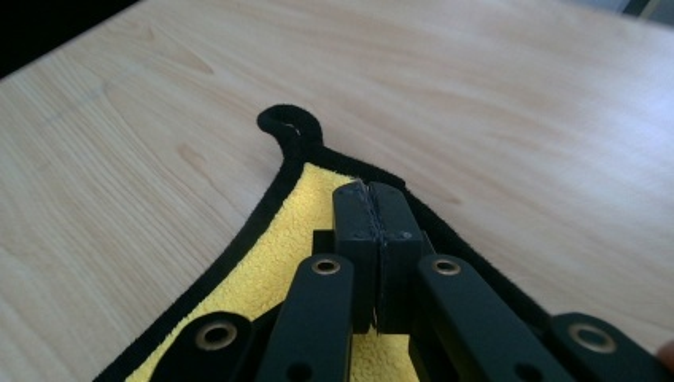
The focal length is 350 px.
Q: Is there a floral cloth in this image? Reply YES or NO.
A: NO
Q: Work out how far the spot at <56, 237> is from the spot at <622, 128>. Answer in millimeters.
A: 301 mm
Q: Which is nearest the camera out of the spot at <657, 245> and the spot at <579, 110>?
A: the spot at <657, 245>
Q: Locate the cloth and estimate the distance from the camera (millimeters).
A: <263, 263>, 150 mm
